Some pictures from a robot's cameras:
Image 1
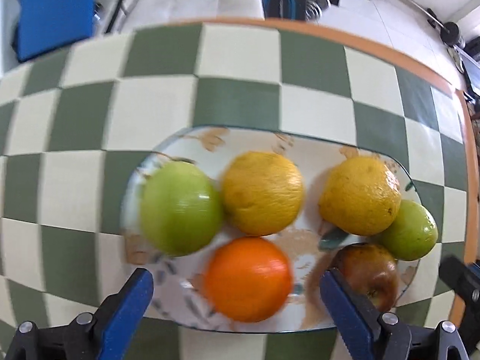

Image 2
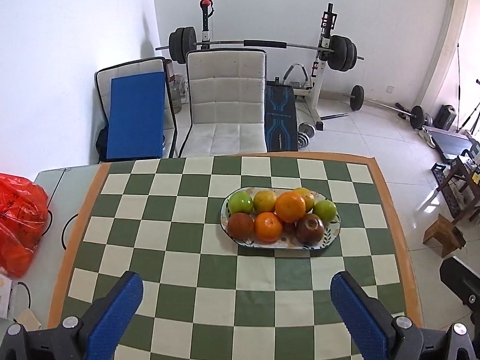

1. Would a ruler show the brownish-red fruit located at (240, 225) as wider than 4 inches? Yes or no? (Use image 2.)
no
